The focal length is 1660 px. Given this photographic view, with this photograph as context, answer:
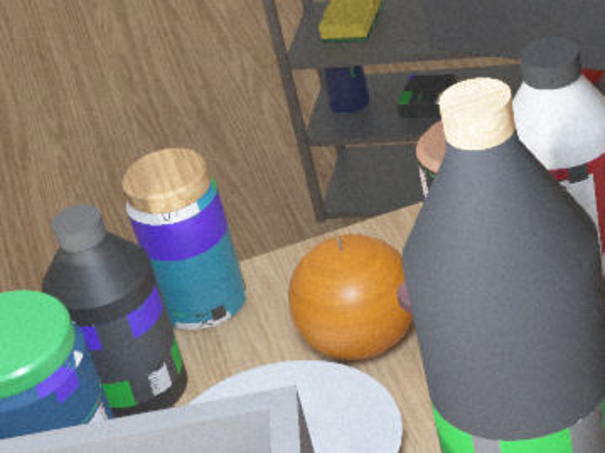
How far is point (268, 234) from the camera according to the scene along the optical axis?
270.0 centimetres

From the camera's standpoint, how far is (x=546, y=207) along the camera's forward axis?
0.701 m

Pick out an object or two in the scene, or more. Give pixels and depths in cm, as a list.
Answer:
- jar [186,238]: 106.0 cm
- bottle [117,312]: 99.8 cm

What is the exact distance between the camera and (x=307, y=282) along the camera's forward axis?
1.019 meters

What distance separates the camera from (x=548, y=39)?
844mm

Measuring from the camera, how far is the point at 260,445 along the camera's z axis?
78.6 centimetres
